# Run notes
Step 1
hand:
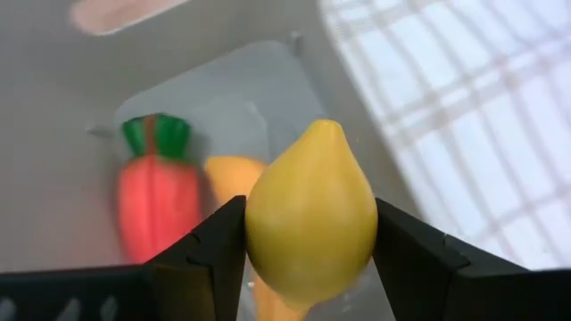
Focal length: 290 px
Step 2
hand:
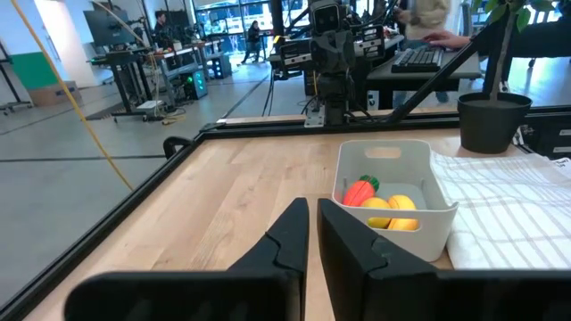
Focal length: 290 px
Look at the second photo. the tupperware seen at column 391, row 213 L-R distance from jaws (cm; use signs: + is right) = 10.0
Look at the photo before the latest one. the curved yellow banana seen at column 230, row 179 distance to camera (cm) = 13.8
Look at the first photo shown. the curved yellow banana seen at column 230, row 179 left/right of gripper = left
